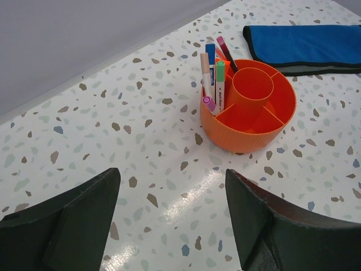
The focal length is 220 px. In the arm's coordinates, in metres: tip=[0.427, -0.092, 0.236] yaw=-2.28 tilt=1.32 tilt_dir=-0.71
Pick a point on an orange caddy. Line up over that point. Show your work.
Orange caddy: pixel (248, 138)
Spot straight below the gripper: (172, 217)
Gap right in the picture ≈ 0.110 m
Gap up in the picture ≈ 0.102 m
Picture right, in the arm's axes = (cos(yaw), sin(yaw)) = (cos(-2.28), sin(-2.28)) = (-0.651, -0.759)
Picture up, in the arm's axes = (-sin(yaw), cos(yaw)) = (0.759, -0.651)
Move = gap right * picture right + gap up * picture up = 0.110 * (-0.651, -0.759) + 0.102 * (0.759, -0.651) = (0.006, -0.150) m
Target = tip + move = (0.427, -0.092) + (0.006, -0.150) = (0.433, -0.242) m
Length of the move = sqrt(0.006^2 + (-0.150)^2) = 0.150 m
Lined up already (within 0.02 m)? 0.150 >= 0.02, so no
